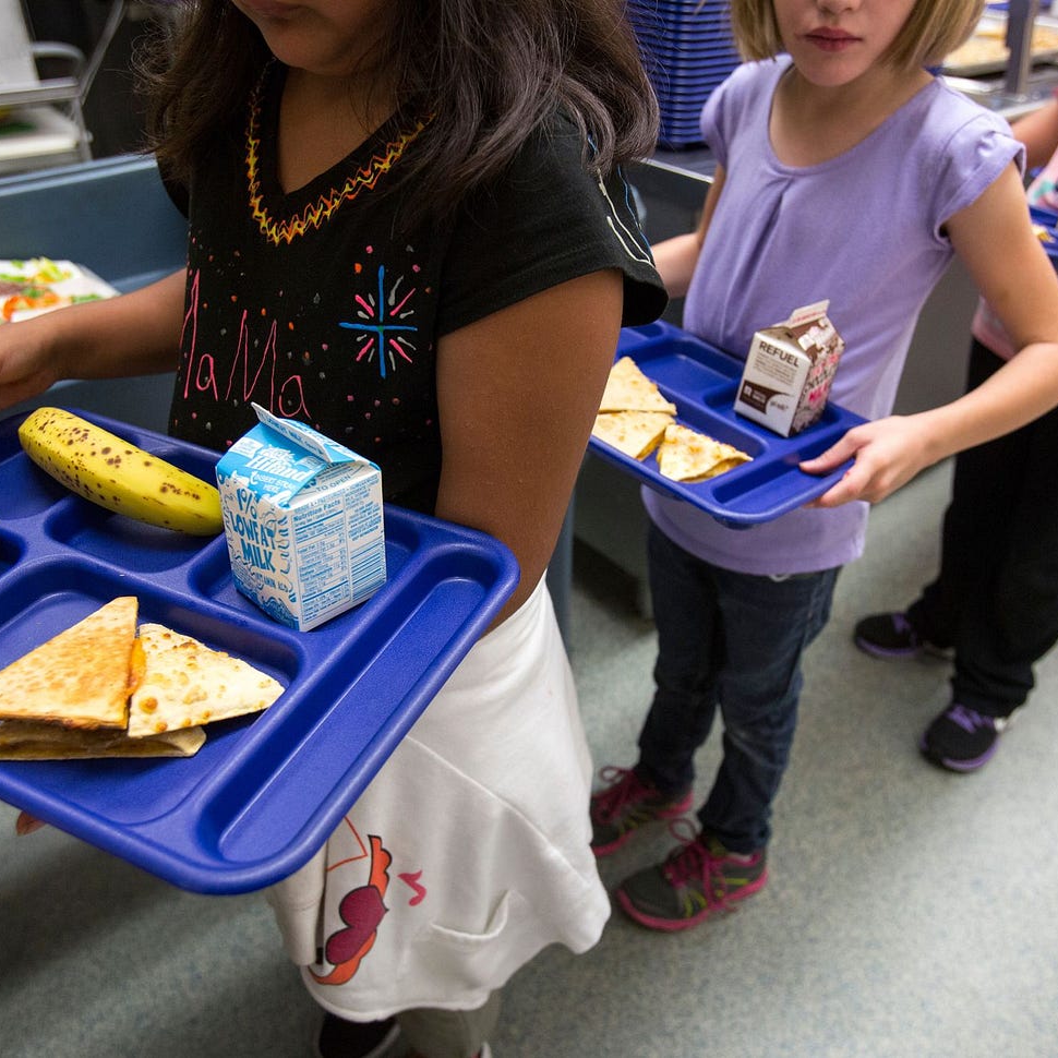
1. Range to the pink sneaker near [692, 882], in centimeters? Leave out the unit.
121.4
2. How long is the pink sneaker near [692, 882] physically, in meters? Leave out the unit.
0.172
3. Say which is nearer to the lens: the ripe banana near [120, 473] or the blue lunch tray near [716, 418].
ripe banana
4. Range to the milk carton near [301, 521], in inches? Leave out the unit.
22.0
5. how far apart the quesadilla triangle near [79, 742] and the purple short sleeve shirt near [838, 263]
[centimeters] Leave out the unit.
66.3
